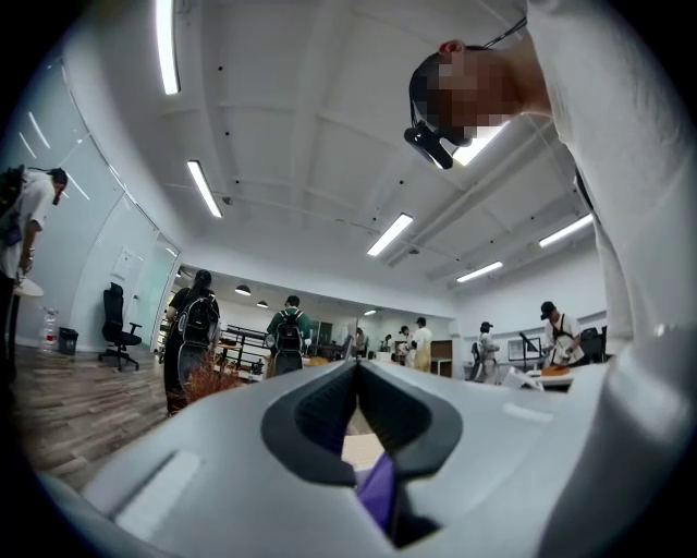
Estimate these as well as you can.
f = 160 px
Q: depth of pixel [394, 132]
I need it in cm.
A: 175.9
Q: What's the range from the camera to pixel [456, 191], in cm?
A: 232.5
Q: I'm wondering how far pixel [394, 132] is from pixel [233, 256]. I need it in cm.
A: 391.8
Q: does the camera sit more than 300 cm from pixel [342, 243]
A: Yes.
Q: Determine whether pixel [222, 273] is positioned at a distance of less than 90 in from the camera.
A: No.
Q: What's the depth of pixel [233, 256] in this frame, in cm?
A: 327.7
